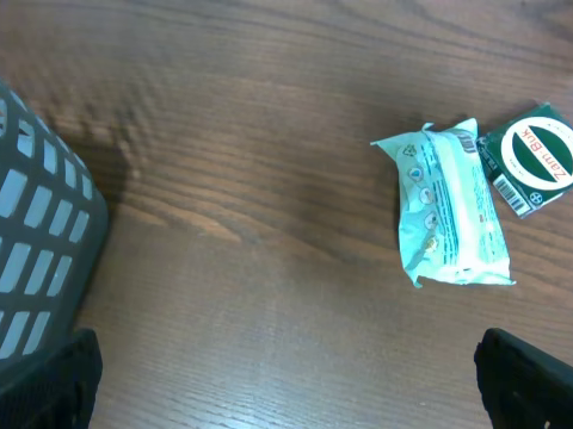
Am I, at my fingertips, closer than 10 centimetres to the pale green packet located at <454, 252>? Reply YES or NO. NO
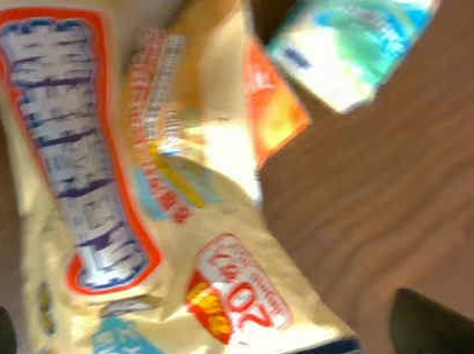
Am I, at my fingertips, closer than 10 centimetres to the pale green packet located at <341, 44>? Reply YES or NO. NO
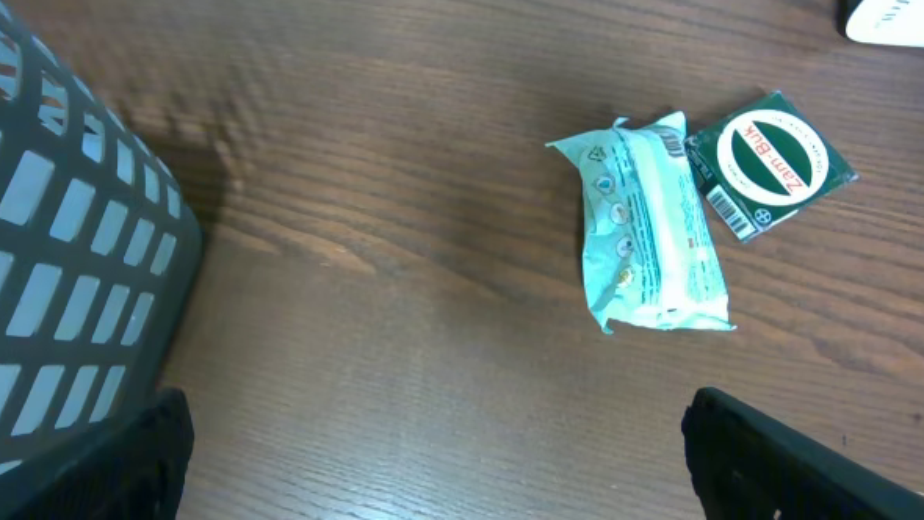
Am I, at my fingertips, closer than 8 centimetres to the pale green packet located at <655, 285>? Reply YES or NO. NO
